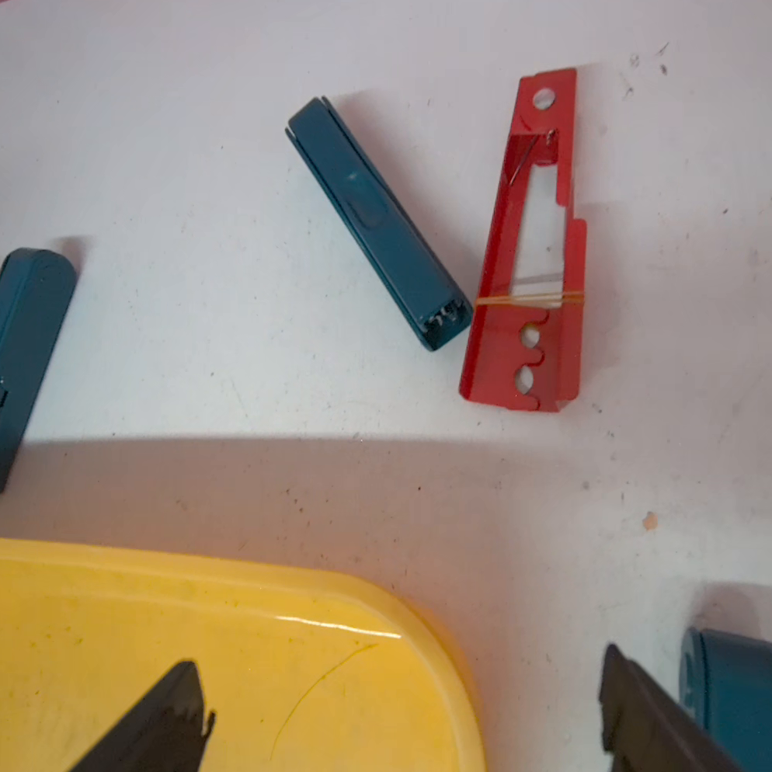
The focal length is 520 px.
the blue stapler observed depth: 24.3 centimeters
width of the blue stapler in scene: 2.5 centimeters
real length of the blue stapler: 14.2 centimeters
